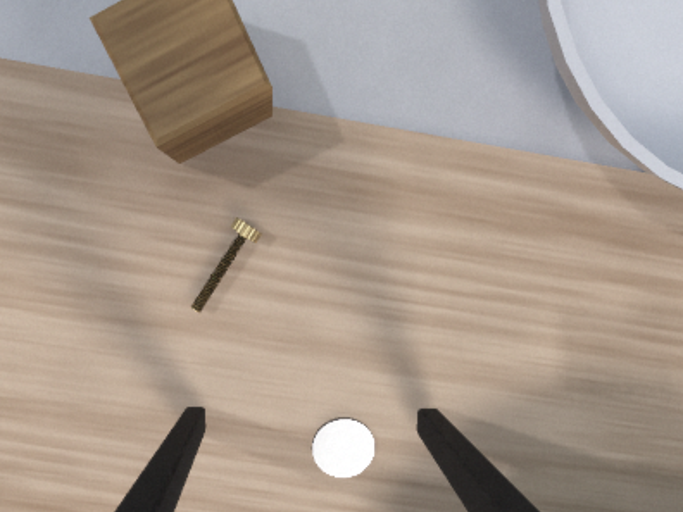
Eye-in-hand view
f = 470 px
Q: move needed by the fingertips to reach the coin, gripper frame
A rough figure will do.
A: Right 1 cm, then down 1 cm, then back 0 cm.
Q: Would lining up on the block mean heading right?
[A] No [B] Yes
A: A
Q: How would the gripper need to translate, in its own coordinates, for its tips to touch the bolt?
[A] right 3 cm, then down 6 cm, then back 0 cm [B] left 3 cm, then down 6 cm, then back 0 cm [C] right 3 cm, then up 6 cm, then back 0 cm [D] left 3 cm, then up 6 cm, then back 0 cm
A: D
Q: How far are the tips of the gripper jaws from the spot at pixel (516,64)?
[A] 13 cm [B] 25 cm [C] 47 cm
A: A
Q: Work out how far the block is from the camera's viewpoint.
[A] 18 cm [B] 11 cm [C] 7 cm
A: B
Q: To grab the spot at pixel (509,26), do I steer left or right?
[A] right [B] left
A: A
